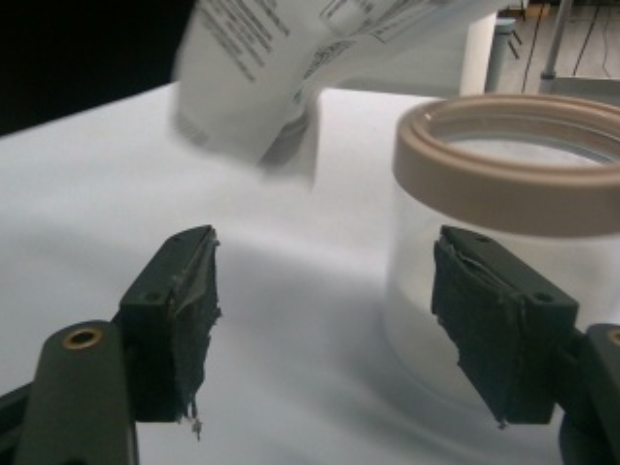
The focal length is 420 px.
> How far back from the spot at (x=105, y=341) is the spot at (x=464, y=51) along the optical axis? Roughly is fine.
60 inches.
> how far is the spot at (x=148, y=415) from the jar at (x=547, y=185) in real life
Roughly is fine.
4 inches.
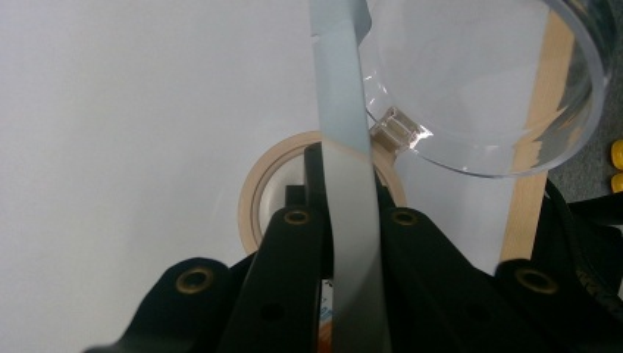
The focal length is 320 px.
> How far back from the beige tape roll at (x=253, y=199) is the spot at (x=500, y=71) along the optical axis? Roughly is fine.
4 inches.
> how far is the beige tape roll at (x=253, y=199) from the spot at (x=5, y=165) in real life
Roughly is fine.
9 inches.
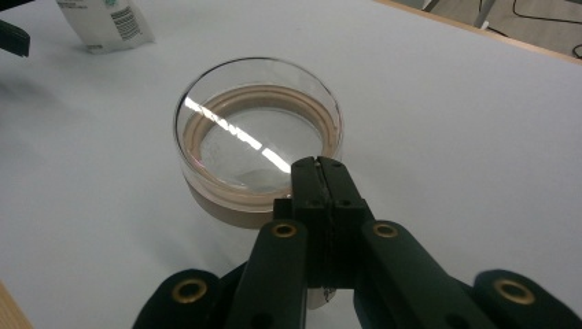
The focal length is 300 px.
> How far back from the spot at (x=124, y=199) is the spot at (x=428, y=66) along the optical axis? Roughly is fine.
4 inches.
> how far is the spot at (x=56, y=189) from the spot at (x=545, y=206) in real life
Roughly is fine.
15 inches.
